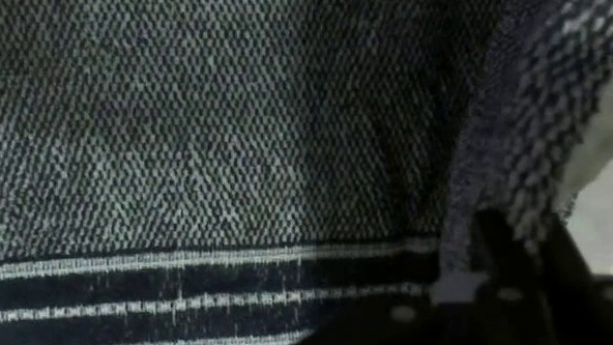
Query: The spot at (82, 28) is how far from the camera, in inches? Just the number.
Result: 12.2
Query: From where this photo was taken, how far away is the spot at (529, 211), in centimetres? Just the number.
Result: 16.1
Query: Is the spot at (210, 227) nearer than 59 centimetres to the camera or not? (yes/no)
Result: Yes.
